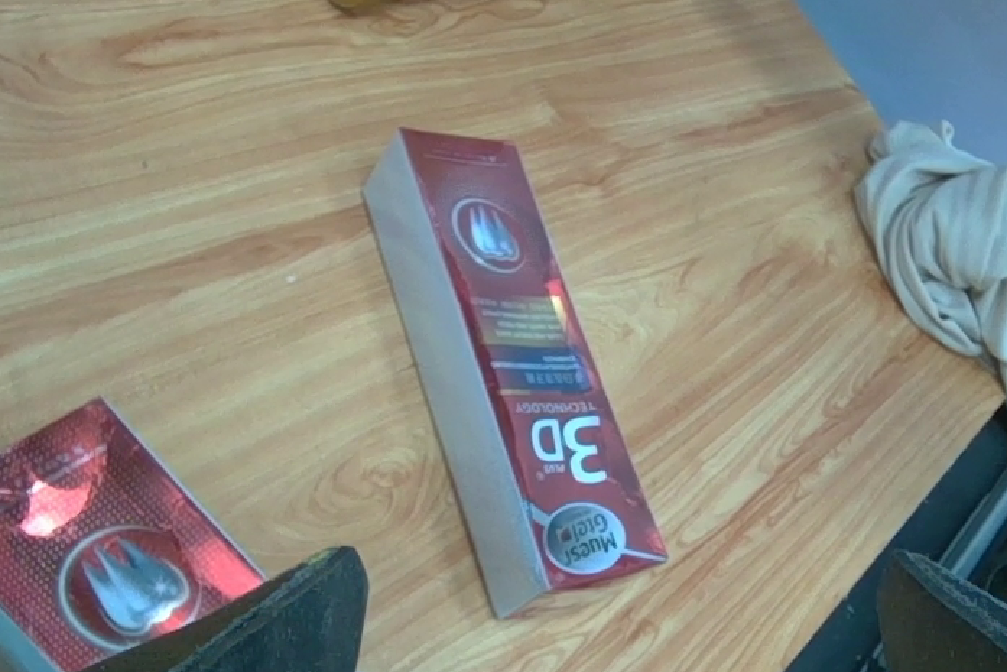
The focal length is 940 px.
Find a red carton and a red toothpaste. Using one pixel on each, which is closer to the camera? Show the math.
Red carton: at (538, 460), depth ≈ 34.2 cm
Red toothpaste: at (64, 549), depth ≈ 24.0 cm
Compare the depths: 24.0 < 34.2
Answer: red toothpaste
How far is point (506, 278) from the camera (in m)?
0.370
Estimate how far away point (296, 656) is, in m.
0.118
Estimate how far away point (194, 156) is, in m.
0.358
